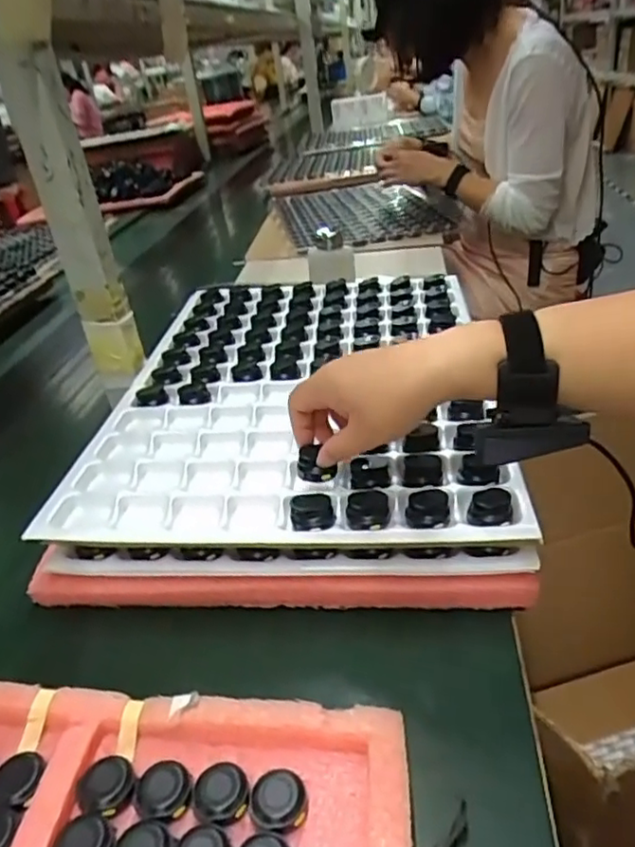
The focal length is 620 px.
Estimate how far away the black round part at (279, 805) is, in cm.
33.0
